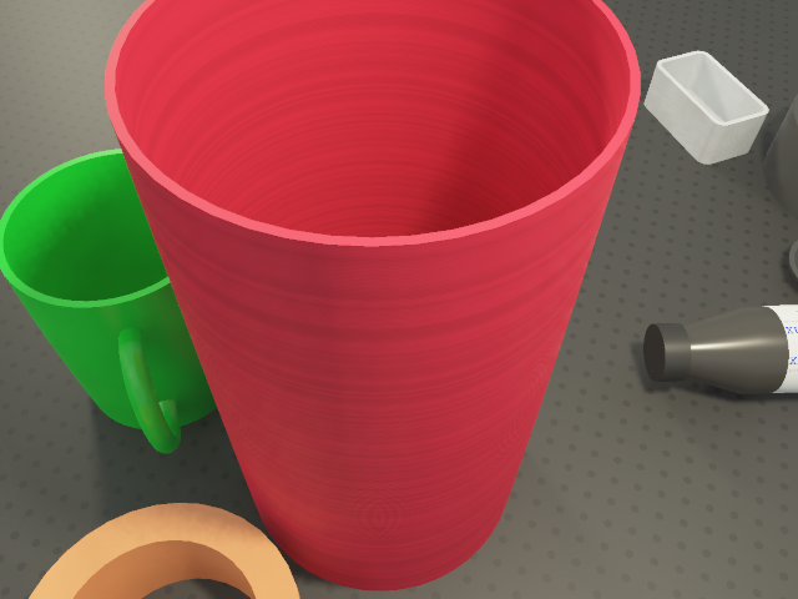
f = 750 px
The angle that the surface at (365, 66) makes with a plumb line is 0°.
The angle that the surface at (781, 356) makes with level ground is 42°.
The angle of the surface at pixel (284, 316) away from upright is 0°.
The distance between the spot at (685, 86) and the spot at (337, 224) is 34.8 cm.
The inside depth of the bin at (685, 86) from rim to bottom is 3.0 cm.
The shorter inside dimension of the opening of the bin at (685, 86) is 3.7 cm.
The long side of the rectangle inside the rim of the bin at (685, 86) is 6.9 cm.
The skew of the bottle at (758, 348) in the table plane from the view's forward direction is 87°.
